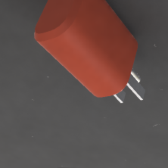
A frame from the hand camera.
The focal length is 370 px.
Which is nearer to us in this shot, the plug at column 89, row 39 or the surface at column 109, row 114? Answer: The plug at column 89, row 39 is closest.
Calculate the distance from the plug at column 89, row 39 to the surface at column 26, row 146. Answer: 9.4 inches or so.
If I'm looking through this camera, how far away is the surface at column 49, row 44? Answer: Somewhere near 6.2 inches.
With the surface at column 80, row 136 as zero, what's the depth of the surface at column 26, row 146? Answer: The surface at column 26, row 146 is 2.1 inches farther back.
